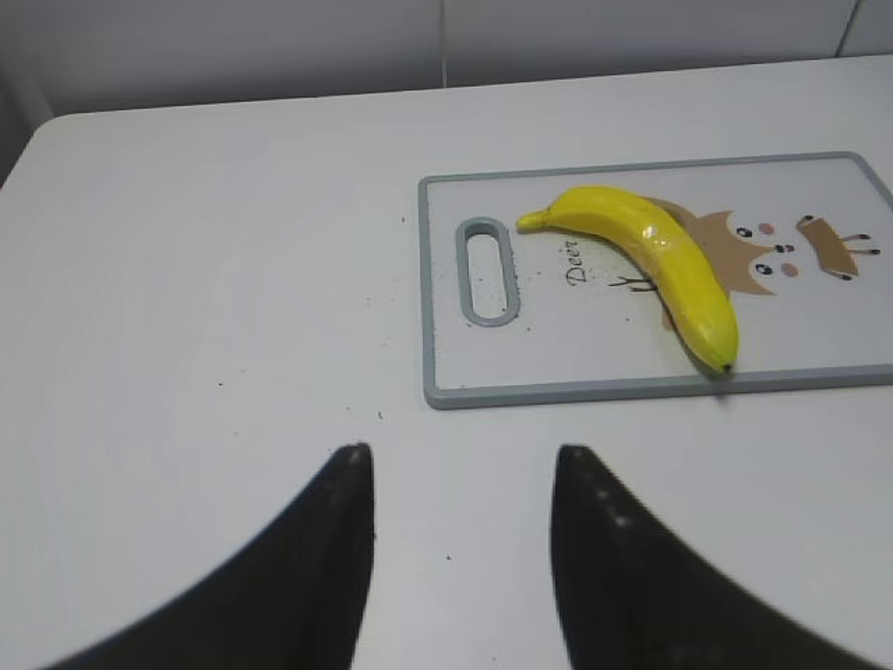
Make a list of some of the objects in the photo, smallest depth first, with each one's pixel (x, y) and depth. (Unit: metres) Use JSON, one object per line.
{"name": "yellow banana", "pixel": [685, 281], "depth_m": 0.423}
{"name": "gray cutting board", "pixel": [801, 244], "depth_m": 0.486}

